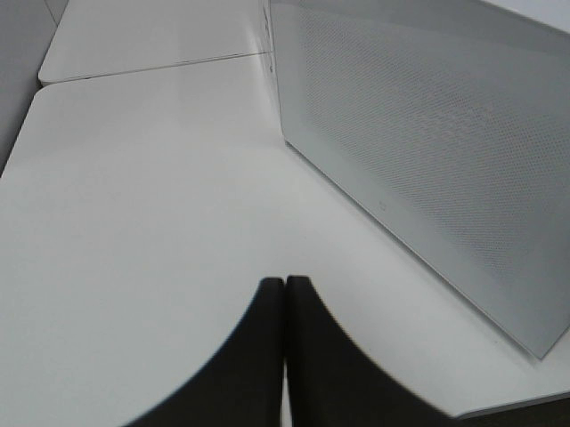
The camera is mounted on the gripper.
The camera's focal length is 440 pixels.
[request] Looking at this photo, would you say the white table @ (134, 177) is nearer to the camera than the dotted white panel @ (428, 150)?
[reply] no
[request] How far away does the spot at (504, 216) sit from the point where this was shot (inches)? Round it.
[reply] about 12 inches
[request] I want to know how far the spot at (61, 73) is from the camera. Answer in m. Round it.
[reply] about 0.74 metres
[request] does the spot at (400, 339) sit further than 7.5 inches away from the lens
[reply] yes
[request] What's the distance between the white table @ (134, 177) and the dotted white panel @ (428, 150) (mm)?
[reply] about 366 millimetres
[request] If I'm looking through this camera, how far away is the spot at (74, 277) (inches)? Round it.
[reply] about 18 inches
